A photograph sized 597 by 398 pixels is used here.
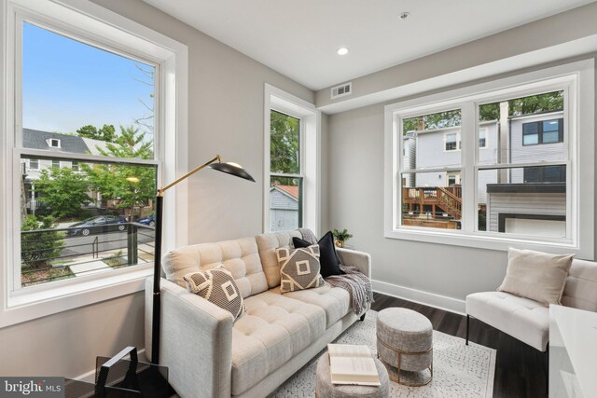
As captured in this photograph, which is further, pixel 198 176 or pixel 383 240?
pixel 383 240

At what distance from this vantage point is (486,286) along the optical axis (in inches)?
109

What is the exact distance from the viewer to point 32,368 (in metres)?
1.55

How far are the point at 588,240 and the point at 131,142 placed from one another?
3967 millimetres

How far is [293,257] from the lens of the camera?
2.46m

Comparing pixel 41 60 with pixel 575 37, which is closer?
pixel 41 60

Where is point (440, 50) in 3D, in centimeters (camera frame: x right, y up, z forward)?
(147, 153, 271)

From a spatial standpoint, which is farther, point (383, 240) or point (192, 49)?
point (383, 240)

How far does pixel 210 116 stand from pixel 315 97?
182 cm

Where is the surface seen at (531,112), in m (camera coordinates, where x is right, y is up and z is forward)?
(2.39, 0.89, 2.68)

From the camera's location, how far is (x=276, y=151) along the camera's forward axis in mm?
3438

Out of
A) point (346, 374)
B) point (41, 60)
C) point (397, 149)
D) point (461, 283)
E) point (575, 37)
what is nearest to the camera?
point (346, 374)

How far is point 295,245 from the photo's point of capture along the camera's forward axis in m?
2.73

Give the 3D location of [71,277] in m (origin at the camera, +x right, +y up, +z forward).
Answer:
(-1.61, -0.56, 1.85)

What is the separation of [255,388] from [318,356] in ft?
2.64

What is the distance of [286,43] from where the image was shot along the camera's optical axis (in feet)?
8.45

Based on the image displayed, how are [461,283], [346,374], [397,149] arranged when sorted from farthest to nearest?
1. [397,149]
2. [461,283]
3. [346,374]

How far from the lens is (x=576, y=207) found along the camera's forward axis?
93.7 inches

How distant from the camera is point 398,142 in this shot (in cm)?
352

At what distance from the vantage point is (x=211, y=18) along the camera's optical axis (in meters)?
2.20

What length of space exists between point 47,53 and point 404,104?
3.42 metres

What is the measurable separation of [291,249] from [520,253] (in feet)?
6.85

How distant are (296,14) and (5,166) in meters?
2.24
